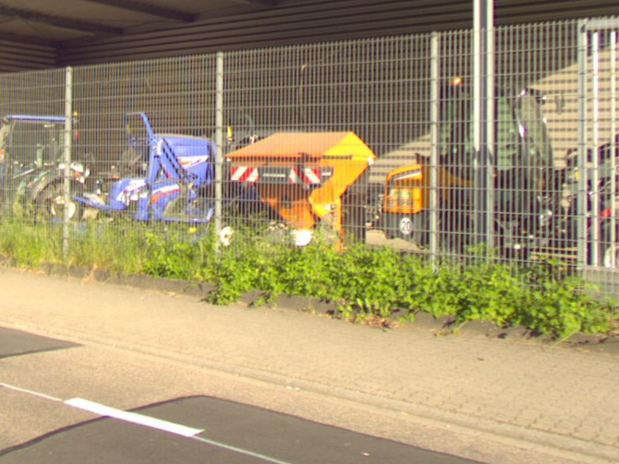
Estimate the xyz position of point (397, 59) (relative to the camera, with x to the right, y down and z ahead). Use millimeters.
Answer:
(1795, -3524, 18106)

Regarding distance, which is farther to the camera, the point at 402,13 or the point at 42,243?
the point at 402,13

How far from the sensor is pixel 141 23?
70.6 feet

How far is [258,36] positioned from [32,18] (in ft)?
18.1

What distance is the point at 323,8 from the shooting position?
1891cm

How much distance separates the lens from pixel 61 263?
33.2 ft

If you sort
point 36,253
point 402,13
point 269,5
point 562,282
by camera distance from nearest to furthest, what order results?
point 562,282 → point 36,253 → point 402,13 → point 269,5

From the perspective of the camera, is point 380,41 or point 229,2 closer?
point 380,41

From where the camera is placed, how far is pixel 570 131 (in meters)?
7.71

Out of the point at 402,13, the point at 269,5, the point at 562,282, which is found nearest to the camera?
the point at 562,282

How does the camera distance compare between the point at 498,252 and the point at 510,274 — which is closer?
the point at 510,274

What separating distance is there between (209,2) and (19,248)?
10.9 meters

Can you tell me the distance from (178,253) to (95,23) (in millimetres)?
13433

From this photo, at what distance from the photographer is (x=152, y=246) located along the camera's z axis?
10075 millimetres

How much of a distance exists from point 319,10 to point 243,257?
36.3 feet

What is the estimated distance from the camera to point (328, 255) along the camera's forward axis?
872 centimetres

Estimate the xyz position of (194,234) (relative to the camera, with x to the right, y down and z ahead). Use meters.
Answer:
(-1.27, 0.04, 9.38)

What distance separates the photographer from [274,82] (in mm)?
19679

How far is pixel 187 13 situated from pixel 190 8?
0.48 metres

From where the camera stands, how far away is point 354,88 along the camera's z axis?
18678 mm

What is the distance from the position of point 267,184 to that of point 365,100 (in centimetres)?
775

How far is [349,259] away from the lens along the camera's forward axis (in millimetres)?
8704

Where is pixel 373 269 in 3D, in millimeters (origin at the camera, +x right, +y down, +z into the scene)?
(570, 331, 8291)
